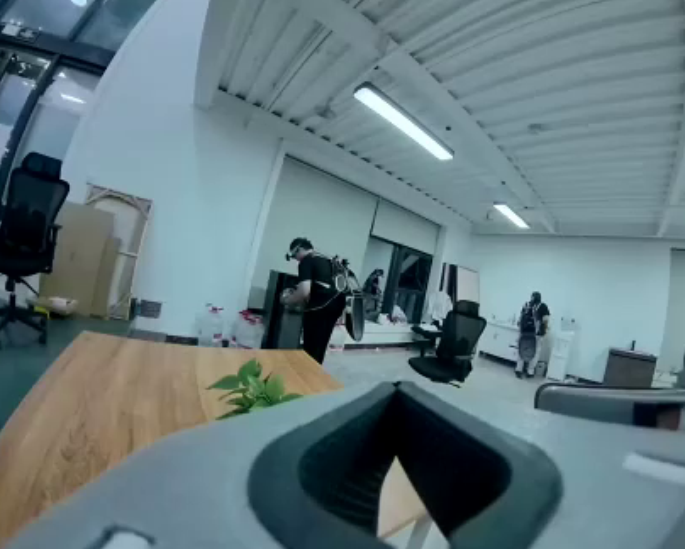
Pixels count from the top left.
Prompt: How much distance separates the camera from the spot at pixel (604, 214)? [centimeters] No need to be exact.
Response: The camera is 267 centimeters from the spot at pixel (604, 214).

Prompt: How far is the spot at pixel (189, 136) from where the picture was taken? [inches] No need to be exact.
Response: Maybe 100 inches.

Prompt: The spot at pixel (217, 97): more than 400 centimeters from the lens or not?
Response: no

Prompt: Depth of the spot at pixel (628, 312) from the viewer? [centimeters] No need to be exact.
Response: Depth: 267 centimeters.

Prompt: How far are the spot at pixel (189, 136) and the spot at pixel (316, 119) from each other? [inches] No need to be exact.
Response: Looks like 58 inches.

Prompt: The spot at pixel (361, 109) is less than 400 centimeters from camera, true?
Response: yes

